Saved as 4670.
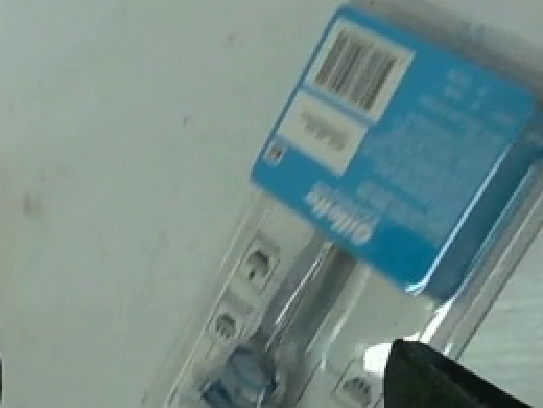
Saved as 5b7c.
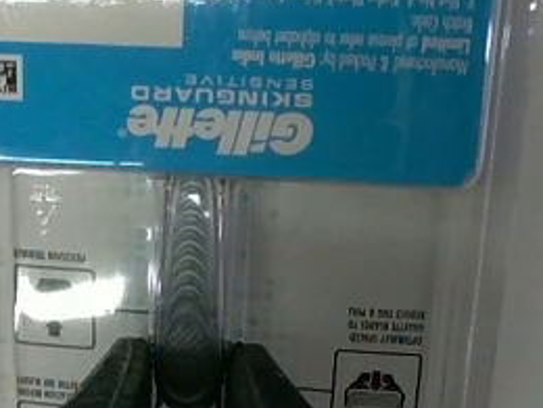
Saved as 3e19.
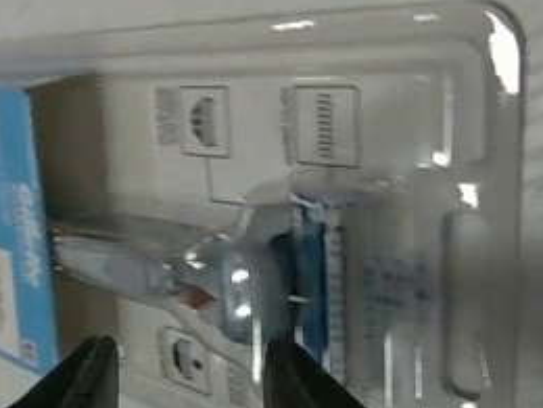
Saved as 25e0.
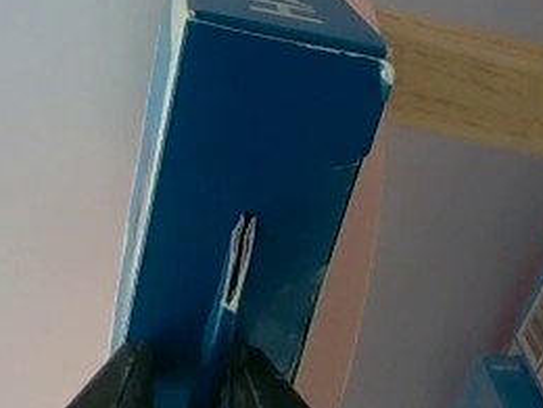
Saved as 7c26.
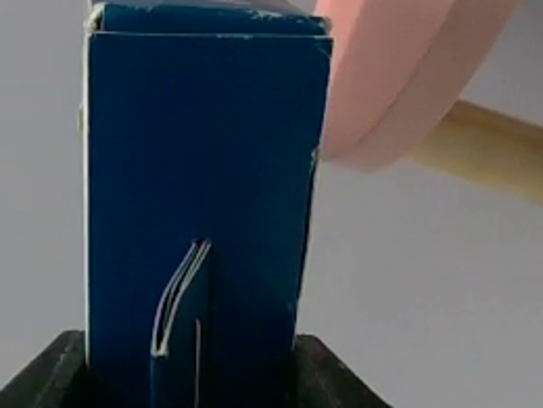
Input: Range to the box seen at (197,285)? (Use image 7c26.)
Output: 11.9cm
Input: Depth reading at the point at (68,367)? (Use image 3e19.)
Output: 12.2cm
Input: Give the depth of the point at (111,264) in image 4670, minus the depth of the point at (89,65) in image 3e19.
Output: 15.1cm
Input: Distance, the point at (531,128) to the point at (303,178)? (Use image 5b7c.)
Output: 12.1cm
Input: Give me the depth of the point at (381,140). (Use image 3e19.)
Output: 16.0cm
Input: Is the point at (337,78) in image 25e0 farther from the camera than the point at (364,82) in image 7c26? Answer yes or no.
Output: no
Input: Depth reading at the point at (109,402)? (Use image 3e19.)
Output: 14.1cm
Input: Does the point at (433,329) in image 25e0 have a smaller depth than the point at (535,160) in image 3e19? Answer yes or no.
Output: no
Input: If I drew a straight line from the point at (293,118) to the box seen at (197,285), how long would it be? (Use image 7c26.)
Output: 2.7cm
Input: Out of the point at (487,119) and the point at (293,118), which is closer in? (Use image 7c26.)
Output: the point at (293,118)
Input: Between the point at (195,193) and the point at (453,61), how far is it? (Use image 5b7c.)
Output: 4.6cm
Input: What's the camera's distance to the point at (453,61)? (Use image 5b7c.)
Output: 12.3cm
